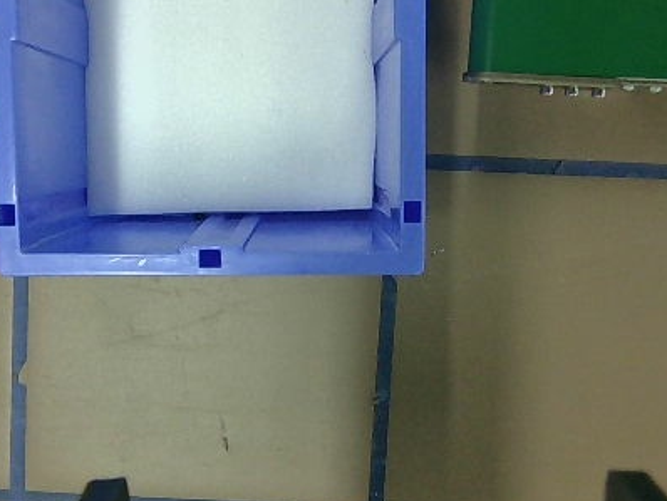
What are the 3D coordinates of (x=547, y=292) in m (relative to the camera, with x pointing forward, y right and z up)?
(0.507, 0.137, -0.027)

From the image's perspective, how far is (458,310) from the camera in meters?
0.507

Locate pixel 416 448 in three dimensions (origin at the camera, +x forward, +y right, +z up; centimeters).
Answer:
(51.8, 5.4, -13.0)

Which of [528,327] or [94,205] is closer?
[94,205]

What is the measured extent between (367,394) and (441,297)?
0.080m

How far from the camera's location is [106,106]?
44.9 cm

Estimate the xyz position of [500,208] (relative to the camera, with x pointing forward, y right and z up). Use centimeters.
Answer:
(49.8, 10.6, 2.7)

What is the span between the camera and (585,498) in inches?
20.70

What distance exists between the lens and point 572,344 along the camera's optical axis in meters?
0.512

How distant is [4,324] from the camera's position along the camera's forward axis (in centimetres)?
50.0

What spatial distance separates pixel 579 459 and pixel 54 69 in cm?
40.4

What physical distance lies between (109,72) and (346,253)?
7.66 inches

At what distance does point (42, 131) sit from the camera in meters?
0.383

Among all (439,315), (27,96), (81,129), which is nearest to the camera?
(27,96)

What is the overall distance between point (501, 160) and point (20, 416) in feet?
1.162

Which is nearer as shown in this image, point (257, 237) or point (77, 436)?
point (257, 237)

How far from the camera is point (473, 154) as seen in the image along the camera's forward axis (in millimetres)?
493

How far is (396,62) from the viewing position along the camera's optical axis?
0.374m

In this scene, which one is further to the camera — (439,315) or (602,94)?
(439,315)

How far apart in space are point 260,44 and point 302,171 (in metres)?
0.079

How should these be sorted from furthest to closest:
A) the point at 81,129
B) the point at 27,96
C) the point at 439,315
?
the point at 439,315, the point at 81,129, the point at 27,96

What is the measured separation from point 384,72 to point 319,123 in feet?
0.188

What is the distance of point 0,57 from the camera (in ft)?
1.139
